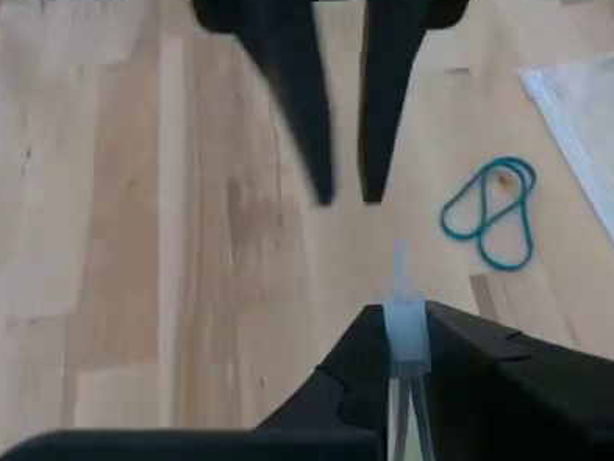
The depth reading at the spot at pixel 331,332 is 0.278 meters.
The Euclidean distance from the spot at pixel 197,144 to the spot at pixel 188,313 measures 0.119 meters.
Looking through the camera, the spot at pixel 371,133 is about 0.110 meters away.
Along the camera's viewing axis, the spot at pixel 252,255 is 0.305 meters out.
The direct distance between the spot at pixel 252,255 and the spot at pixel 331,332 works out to 0.067 meters.
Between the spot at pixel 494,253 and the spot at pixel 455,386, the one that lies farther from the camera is the spot at pixel 494,253.
